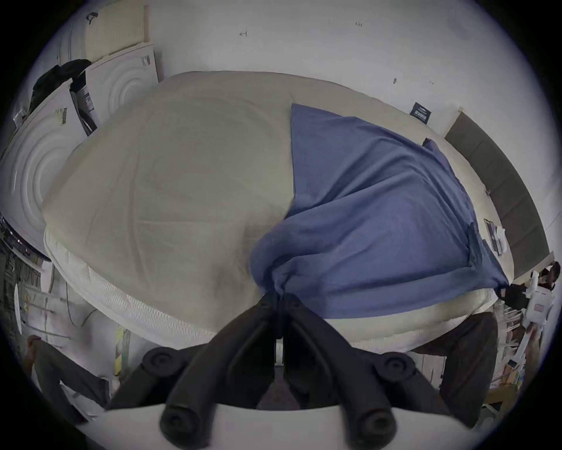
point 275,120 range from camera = 31.1 centimetres
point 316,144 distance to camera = 27.8 centimetres
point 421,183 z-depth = 26.8 centimetres
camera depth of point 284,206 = 21.0 centimetres
